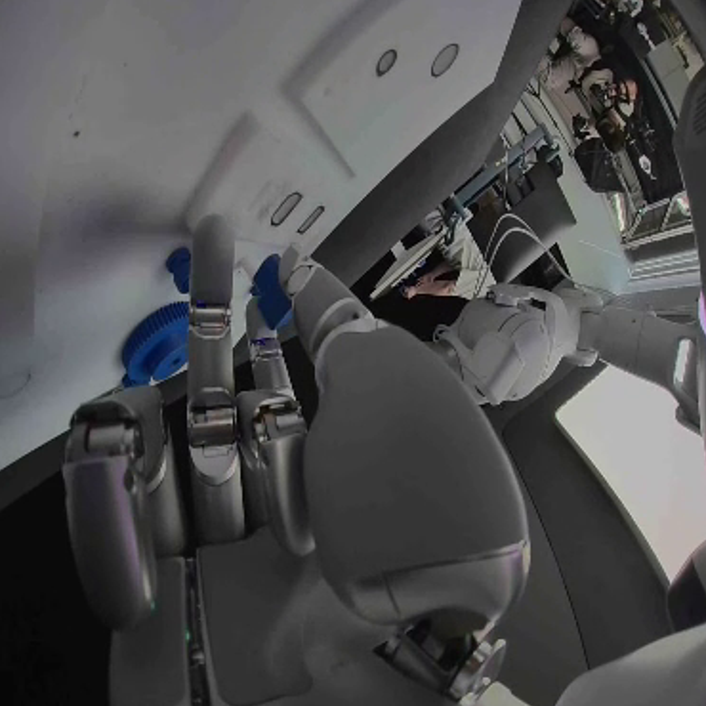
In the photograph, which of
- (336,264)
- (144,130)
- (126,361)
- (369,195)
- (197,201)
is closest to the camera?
(144,130)

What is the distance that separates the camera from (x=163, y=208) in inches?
3.12

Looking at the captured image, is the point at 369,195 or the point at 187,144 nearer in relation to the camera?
the point at 187,144

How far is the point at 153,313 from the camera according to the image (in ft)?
0.406

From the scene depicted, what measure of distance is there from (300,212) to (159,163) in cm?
10.5

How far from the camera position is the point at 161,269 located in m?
0.105

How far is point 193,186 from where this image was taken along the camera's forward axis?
0.084m

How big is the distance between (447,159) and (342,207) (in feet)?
0.704

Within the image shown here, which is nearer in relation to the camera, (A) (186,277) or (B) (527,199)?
(A) (186,277)

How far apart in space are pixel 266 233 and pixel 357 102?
8.3 cm

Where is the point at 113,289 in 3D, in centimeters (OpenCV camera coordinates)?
(-10.8, -2.5, 8.4)

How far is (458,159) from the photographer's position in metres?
0.342

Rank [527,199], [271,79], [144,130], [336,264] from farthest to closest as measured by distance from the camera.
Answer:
[527,199], [336,264], [271,79], [144,130]

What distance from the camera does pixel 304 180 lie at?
0.133 m

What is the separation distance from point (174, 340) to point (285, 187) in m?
0.102

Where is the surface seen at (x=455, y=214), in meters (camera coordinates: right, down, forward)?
(0.513, -0.548, 1.166)

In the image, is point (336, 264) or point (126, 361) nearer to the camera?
point (126, 361)

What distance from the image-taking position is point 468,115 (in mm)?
234

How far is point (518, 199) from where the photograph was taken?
110.4 cm

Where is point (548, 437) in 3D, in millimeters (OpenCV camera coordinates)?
(1744, 576, 1875)

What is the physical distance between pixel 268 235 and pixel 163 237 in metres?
0.071

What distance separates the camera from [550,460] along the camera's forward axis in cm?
169.3

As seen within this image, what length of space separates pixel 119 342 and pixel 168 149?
105mm
